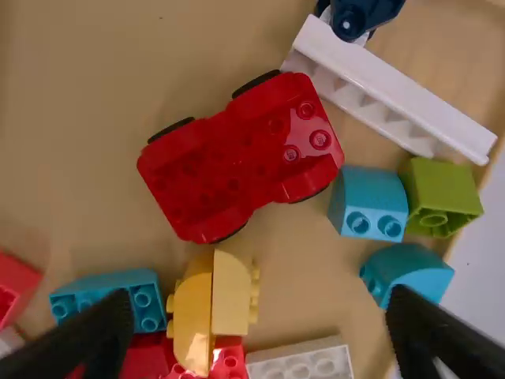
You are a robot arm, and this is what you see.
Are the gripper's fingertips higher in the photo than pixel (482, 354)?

yes

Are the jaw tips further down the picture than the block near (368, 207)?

yes

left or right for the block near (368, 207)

right

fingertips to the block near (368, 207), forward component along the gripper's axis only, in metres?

approx. 0.064 m

